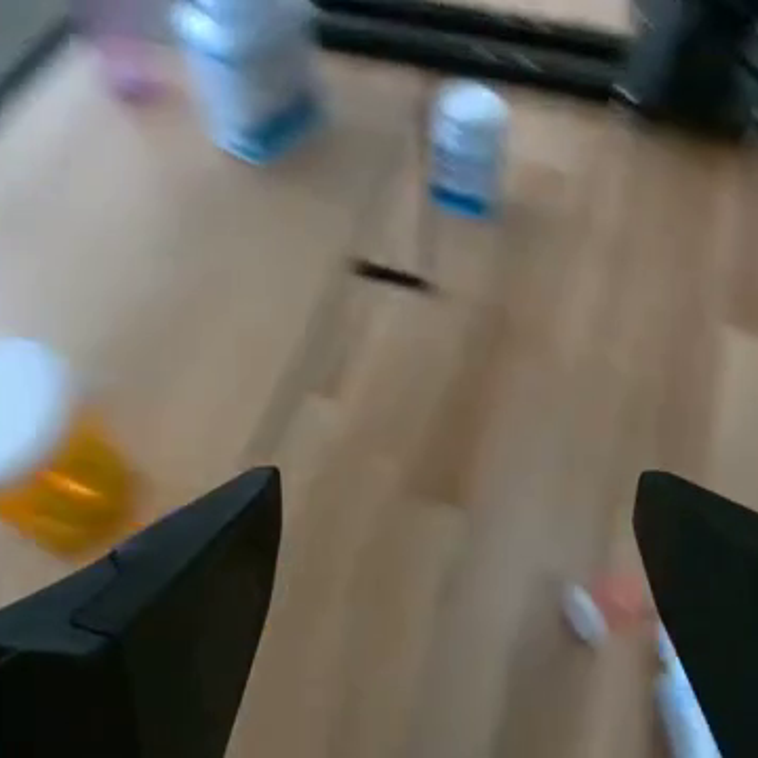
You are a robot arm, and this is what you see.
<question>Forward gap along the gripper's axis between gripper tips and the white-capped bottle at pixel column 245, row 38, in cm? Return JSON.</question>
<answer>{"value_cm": 20.1}</answer>
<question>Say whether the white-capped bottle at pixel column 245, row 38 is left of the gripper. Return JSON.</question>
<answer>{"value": true}</answer>
